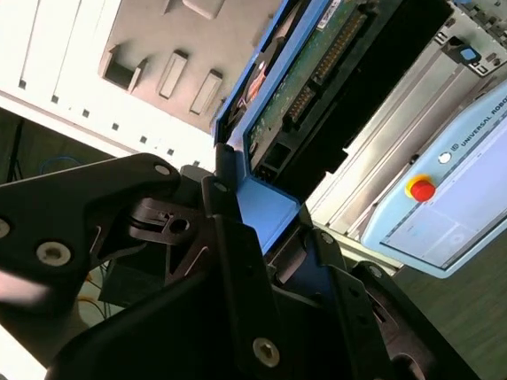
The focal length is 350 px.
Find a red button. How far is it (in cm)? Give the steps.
Location: (422, 190)
Edge pixels: (415, 198), (430, 182)
Apparent span = √((430 - 415)² + (198 - 182)²) = 22 px
Real span ≈ 2.8 cm
Depth = focal length × real span / apparent span = 350 × 2.8 / 22 = 44.5 cm
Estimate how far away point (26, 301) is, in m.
0.065
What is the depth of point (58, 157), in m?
1.378
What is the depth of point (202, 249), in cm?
9.6
